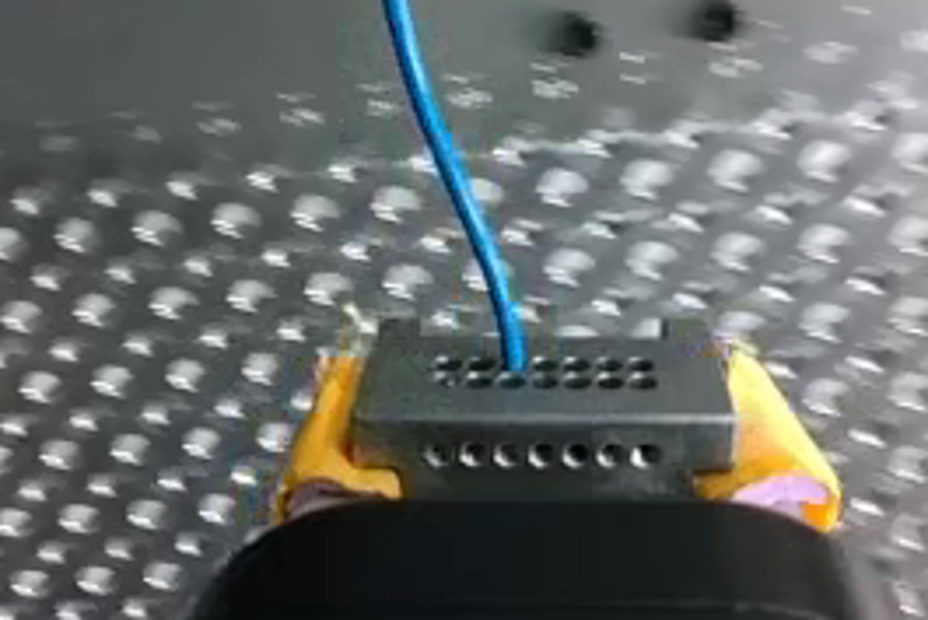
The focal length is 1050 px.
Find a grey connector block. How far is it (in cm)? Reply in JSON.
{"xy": [600, 425], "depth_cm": 11.0}
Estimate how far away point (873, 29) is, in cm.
22.8
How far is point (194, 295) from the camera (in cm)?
26.4
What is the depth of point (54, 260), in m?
0.26
